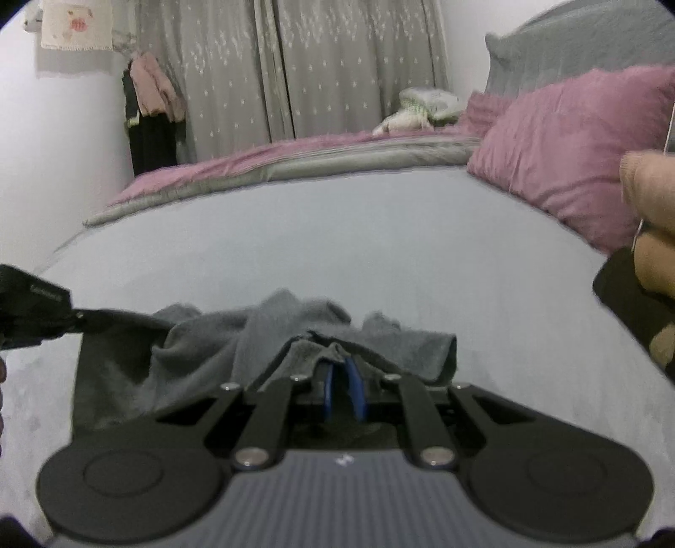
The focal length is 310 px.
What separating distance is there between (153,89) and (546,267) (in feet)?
9.18

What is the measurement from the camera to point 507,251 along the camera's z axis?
0.44 meters

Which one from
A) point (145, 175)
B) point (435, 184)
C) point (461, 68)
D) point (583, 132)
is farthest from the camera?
point (461, 68)

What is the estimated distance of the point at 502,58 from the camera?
1053 mm

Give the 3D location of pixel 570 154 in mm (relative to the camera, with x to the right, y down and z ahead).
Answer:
(428, -253, 432)

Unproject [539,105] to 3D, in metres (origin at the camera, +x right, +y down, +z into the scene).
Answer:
(0.472, -0.441, 0.542)

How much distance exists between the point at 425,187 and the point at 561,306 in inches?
21.56

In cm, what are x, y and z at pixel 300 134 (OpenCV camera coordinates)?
(-34.2, -121.4, 222.9)

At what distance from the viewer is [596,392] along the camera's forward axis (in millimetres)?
206

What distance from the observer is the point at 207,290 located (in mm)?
457

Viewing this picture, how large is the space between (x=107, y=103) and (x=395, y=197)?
8.489 feet

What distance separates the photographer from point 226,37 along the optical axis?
5.839 ft

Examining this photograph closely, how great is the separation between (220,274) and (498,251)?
456mm

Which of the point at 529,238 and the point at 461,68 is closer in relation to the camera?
the point at 529,238

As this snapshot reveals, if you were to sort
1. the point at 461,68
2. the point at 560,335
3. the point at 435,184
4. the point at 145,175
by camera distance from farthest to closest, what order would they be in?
the point at 461,68 > the point at 145,175 > the point at 435,184 > the point at 560,335

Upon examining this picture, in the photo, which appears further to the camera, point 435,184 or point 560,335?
point 435,184

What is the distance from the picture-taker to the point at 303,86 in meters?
2.04

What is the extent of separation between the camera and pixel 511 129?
25.38 inches

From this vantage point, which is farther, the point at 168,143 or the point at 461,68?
the point at 168,143

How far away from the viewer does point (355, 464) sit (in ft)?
0.18

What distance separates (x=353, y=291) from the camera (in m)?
0.41

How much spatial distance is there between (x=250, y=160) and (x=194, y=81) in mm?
1740

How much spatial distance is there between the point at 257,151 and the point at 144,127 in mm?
1663
